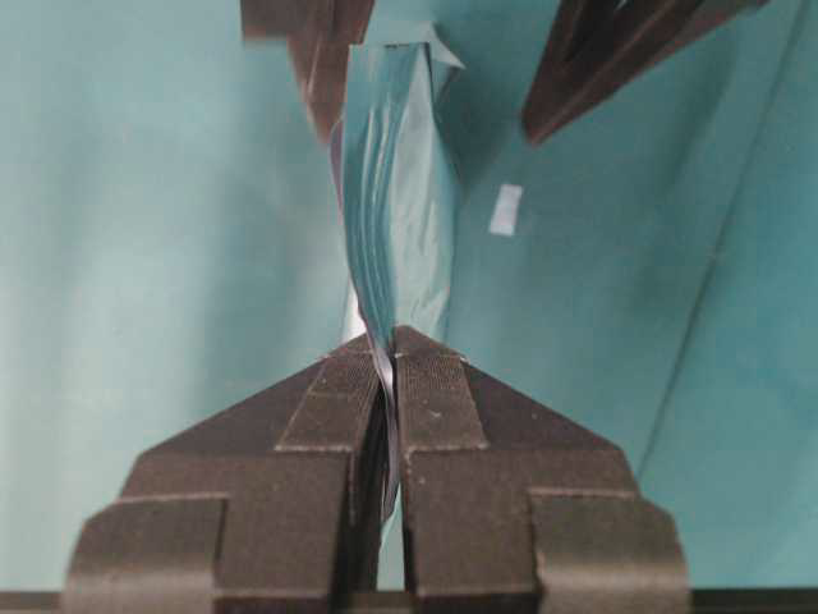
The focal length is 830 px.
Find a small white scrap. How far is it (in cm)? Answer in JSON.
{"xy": [504, 220], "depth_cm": 30.2}
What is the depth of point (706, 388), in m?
0.345
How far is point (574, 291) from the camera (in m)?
0.318
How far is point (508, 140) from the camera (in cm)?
29.1
